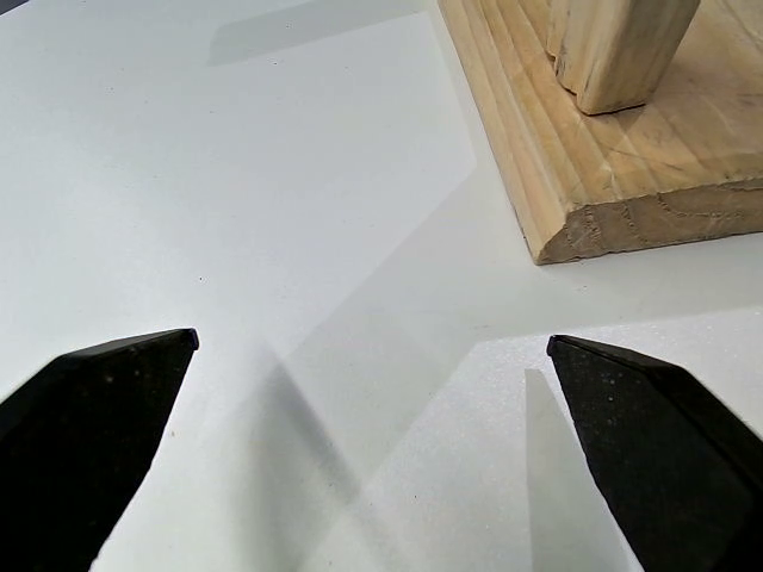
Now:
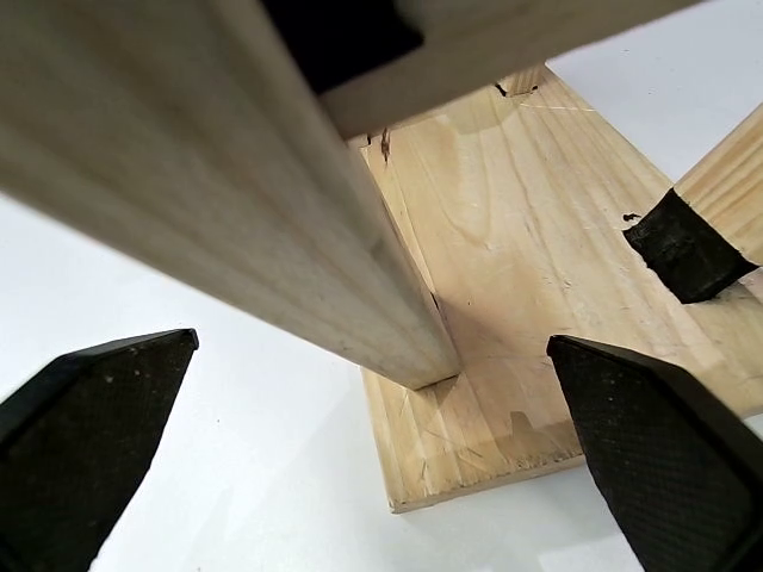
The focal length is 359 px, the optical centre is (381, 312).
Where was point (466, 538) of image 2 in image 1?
[492, 405]
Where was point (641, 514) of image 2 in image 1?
on the gripper
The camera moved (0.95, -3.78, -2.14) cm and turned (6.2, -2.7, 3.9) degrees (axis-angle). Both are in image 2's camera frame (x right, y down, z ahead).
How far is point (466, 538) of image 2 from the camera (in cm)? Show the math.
In image 1: (492, 405)
Lens distortion: small
Without the rotation = (492, 405) rotated by (-6.2, 2.7, -3.9) degrees = (523, 441)
Disparity in y = 441 − 538 = -97 px
Pixels from centre = 441 − 312 = 129 px
Depth = (focal length × move down − pixels from centre × move ahead) / disparity = (359 × (-3.78) − 129 × (-2.14)) / (-97) = (-1357.02 − (-276.06)) / (-97) = -1080.96 / (-97) = 11.1 cm
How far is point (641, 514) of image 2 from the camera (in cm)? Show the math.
In image 1: it moves with the camera, so can't triangulate
Depth ≈ 6.4 cm
